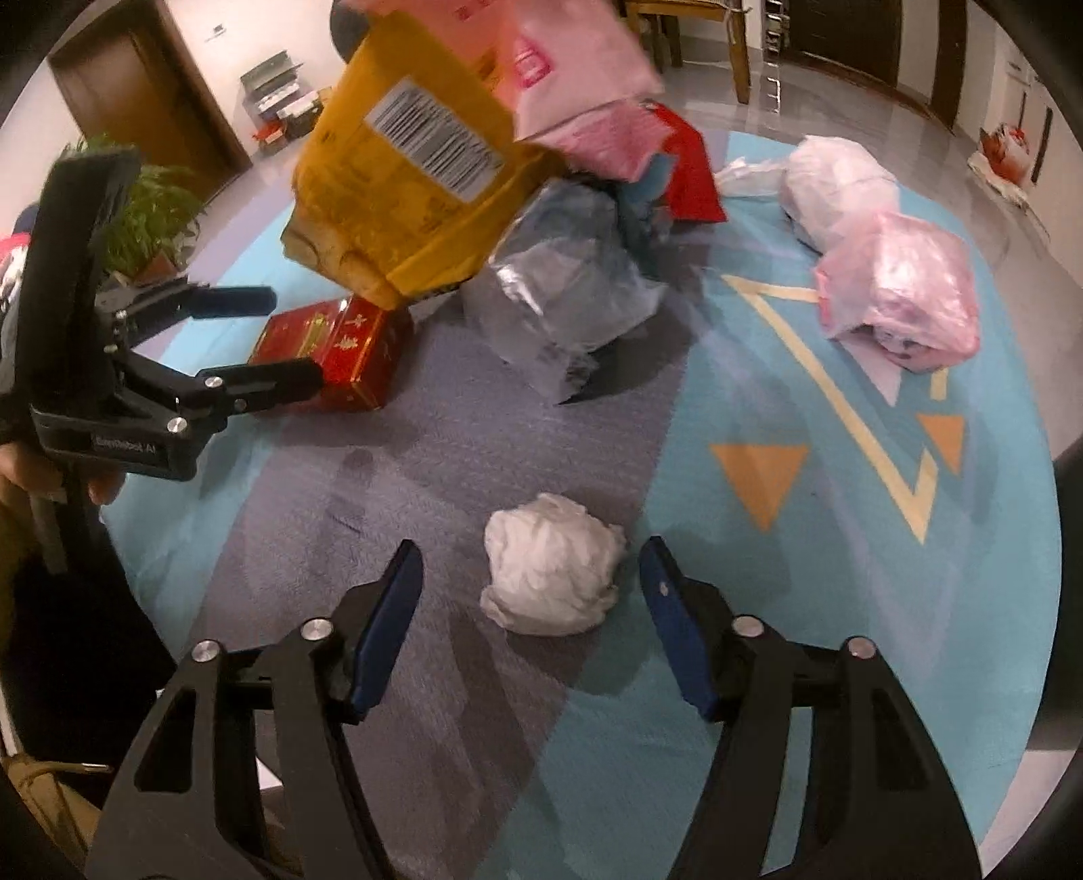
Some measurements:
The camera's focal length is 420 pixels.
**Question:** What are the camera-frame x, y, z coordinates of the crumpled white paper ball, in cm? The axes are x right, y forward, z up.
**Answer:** (0.4, 10.1, -3.4)

